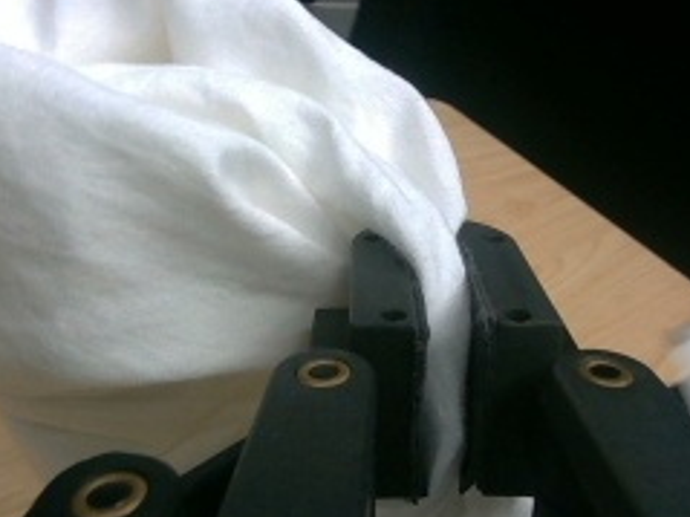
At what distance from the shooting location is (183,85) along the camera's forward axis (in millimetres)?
107

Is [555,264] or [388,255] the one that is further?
[555,264]

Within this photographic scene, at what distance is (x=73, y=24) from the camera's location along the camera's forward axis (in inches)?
4.78

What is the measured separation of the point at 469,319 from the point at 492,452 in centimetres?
1.8

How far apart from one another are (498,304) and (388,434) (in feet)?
0.07

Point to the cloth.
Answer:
(116, 197)

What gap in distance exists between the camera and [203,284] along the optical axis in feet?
0.34

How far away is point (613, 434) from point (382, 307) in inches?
1.26

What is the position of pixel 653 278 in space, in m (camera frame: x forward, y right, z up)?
(0.506, 0.255, -0.017)

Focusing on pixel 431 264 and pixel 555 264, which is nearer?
pixel 431 264

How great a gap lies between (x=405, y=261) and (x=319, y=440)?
0.04 meters

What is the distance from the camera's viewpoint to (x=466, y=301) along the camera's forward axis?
9.0 centimetres

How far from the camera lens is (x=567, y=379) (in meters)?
0.07

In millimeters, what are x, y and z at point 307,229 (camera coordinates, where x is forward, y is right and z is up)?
(102, -6, 5)

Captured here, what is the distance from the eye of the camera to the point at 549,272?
47.5 cm

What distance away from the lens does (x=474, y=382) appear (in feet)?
0.27

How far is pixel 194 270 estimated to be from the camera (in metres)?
0.10

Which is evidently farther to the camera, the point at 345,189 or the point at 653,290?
the point at 653,290
